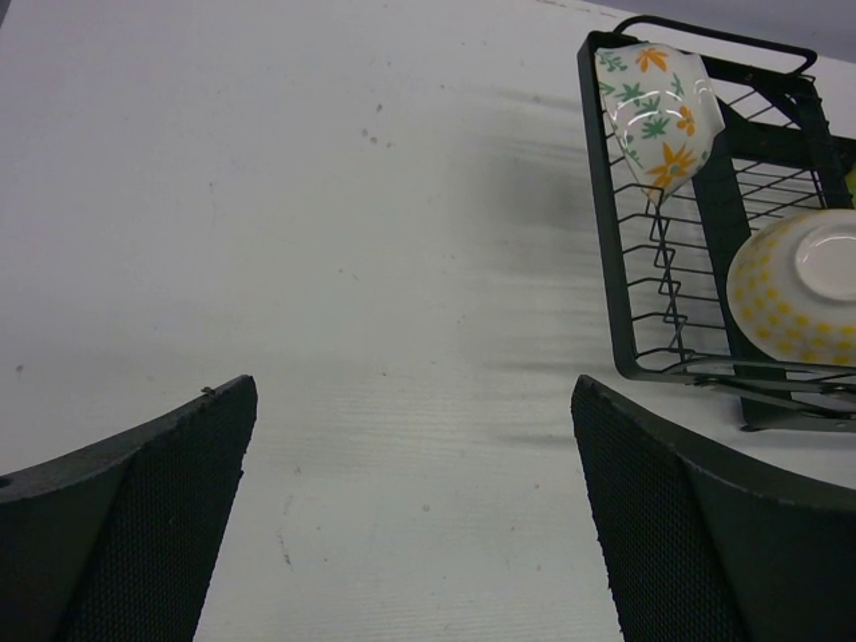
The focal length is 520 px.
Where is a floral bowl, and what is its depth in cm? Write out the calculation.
Pixel: (658, 99)
Edge pixels: (636, 44), (691, 176)
Apparent size = √((691 - 636)² + (176 - 44)²) = 143 px
Real size ≈ 9.4 cm
Depth = focal length · real size / apparent size = 520 · 9.4 / 143 = 34.2 cm
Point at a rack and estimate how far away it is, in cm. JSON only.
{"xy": [777, 166], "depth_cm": 55.6}
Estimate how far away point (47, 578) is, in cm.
7.0
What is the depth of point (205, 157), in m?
0.419
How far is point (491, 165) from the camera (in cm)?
48.4
